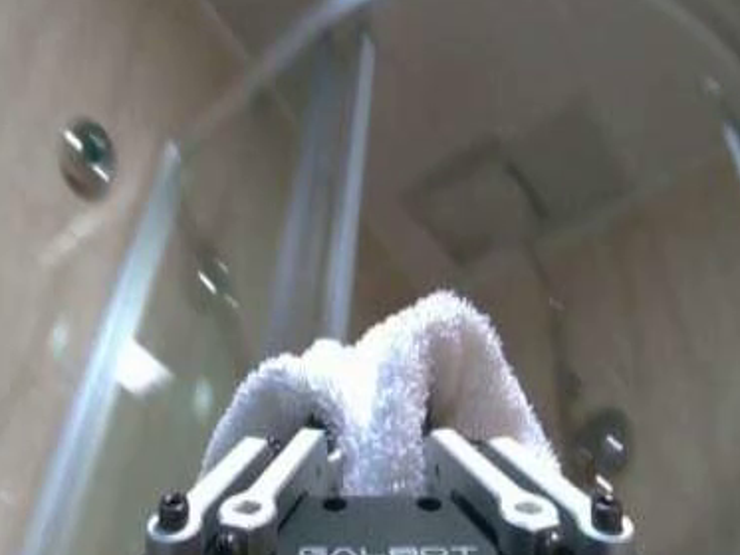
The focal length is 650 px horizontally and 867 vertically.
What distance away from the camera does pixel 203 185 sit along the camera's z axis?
1089mm

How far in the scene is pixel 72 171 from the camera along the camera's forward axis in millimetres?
974

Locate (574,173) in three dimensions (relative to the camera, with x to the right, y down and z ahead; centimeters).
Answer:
(45.8, -17.8, 146.9)

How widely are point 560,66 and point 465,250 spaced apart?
0.46 meters

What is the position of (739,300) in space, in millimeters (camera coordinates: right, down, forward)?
(693, 30, 1255)

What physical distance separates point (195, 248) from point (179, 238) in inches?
1.19

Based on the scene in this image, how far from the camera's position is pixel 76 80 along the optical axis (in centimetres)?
103.6

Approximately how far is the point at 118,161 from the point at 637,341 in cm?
103.5

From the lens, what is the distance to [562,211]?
1540mm

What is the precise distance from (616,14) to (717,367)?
1.730 feet

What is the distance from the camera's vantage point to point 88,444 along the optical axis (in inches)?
32.95

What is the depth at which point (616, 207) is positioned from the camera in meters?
1.51

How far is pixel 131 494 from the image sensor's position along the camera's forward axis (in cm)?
86.7

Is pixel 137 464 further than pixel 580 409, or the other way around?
pixel 580 409

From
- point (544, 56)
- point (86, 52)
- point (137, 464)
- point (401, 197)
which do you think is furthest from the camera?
point (401, 197)

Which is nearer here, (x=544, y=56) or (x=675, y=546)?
(x=675, y=546)

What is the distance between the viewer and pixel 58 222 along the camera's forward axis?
936 millimetres

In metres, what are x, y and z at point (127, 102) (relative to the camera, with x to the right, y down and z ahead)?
(-0.433, -0.235, 1.114)

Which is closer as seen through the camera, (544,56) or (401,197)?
(544,56)

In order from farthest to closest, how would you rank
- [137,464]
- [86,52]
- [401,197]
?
[401,197] → [86,52] → [137,464]

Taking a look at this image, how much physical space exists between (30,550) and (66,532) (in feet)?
0.14

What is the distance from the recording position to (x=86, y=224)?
0.97 metres

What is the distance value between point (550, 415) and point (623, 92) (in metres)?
0.53
